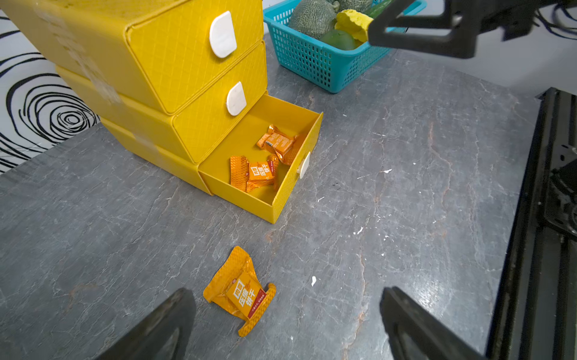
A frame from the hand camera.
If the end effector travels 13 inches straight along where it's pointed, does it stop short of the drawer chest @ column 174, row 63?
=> nope
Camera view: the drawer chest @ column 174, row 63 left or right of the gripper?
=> I'm going with left.
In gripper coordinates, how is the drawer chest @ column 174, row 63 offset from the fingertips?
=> Move 4.0 inches to the left, 3.8 inches up and 5.8 inches forward.
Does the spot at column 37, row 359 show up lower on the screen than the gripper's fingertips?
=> Yep.
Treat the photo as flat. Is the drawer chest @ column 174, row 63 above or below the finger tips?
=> The drawer chest @ column 174, row 63 appears above the finger tips in the photo.
